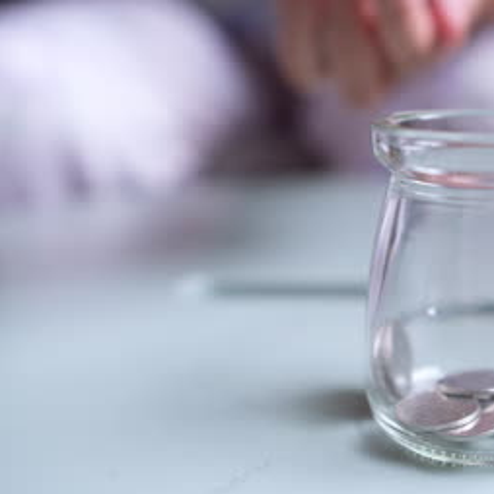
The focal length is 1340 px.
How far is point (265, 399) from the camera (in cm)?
35.3
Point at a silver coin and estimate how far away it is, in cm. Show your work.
Position in the image: (436, 411)
Edge pixels: (395, 411), (479, 413)
Size in the image = √((479 - 395)² + (413 - 411)²) = 84 px
Real size ≈ 2.0 cm
Distance = focal length × real size / size in the image = 1340 × 2.0 / 84 = 31.9 cm
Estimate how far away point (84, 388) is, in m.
0.36
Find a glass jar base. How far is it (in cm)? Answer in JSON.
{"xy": [481, 448], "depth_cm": 31.1}
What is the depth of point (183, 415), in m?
0.34
